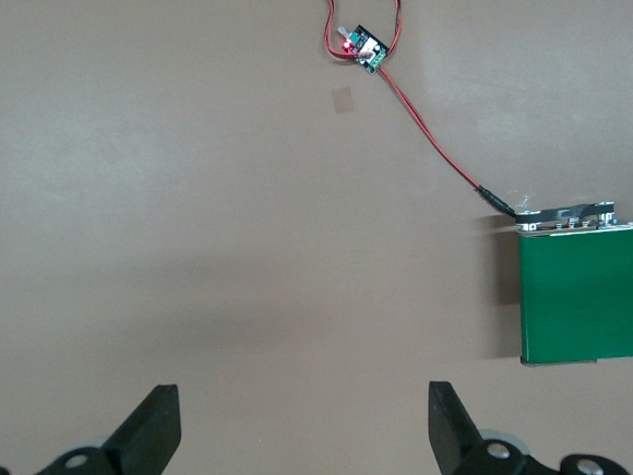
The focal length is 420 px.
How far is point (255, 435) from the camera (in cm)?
58.4
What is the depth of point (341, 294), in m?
0.554
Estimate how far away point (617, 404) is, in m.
0.557
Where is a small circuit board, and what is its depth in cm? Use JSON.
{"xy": [359, 42], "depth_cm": 50.5}
